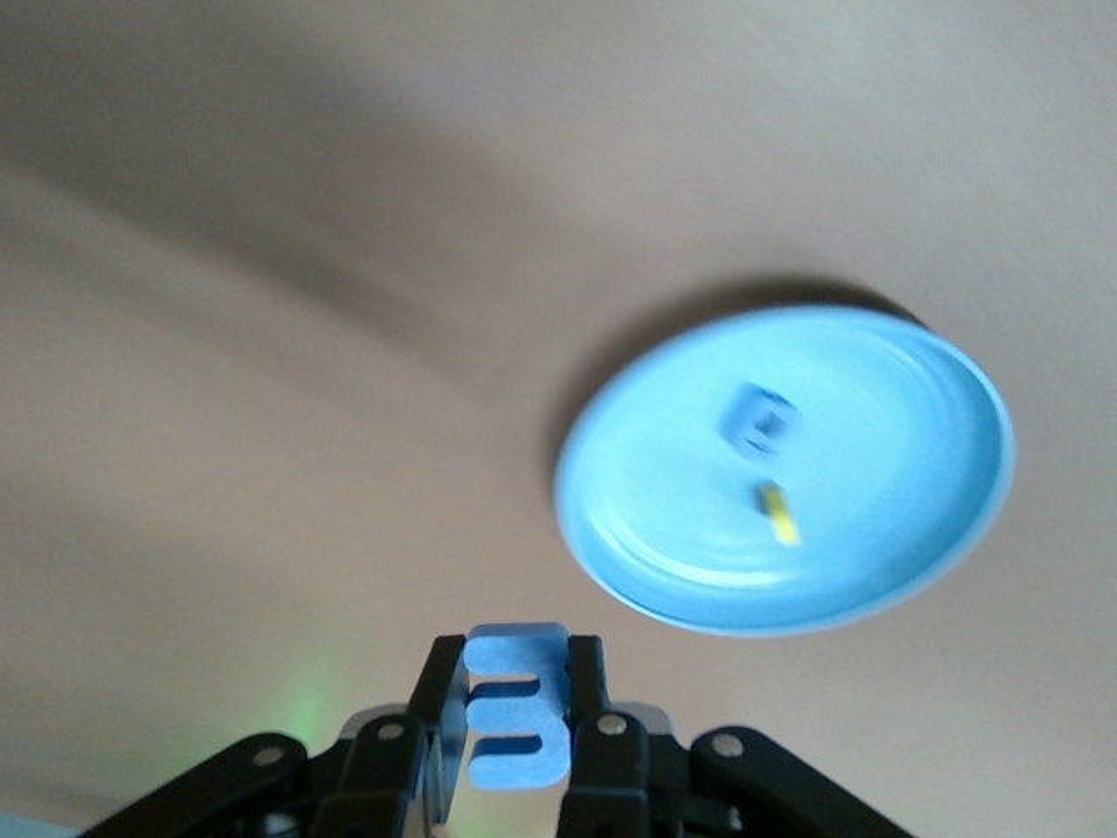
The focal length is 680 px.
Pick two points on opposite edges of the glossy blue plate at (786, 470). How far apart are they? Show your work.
True size ≈ 19.5 cm
Edge pixels: (557, 505), (1011, 435)
Size in pixels = sqrt((1011 - 557)^2 + (505 - 435)^2) = 459 px
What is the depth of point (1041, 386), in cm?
29.2
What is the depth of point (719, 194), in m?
0.248
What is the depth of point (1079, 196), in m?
0.243
